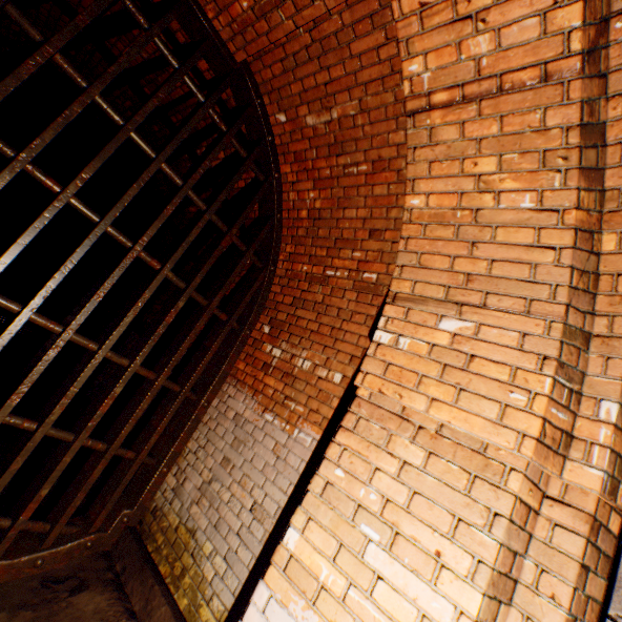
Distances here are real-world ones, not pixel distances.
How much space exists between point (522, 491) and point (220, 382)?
9.31 ft

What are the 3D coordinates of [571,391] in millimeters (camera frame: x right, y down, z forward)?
(1166, 360, 1550)

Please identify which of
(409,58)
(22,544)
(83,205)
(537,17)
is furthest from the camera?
(22,544)

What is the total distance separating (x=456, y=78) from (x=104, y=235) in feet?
30.8

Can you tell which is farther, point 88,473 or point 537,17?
point 88,473

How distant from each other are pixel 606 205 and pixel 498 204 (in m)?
0.47

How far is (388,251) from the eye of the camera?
2857 millimetres

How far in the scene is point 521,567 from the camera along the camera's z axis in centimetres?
145

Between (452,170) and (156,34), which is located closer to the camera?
(452,170)

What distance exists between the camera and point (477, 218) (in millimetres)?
1735

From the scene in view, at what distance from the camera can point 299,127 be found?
10.5ft

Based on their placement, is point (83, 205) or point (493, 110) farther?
point (83, 205)

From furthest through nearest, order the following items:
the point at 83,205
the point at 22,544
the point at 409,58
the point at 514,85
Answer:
the point at 22,544, the point at 83,205, the point at 409,58, the point at 514,85

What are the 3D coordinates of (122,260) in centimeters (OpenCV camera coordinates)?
(-157, -42, 274)

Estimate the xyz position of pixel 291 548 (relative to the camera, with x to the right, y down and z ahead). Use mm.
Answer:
(-99, 1182, 1681)

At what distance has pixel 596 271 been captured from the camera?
1.62 m

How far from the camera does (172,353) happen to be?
10.7 feet

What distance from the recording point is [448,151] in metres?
1.76

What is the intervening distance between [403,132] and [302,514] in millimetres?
2641

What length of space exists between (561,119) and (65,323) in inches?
132

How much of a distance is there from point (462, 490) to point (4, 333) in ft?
9.69

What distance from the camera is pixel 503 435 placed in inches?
58.2

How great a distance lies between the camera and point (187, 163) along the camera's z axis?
4857 millimetres
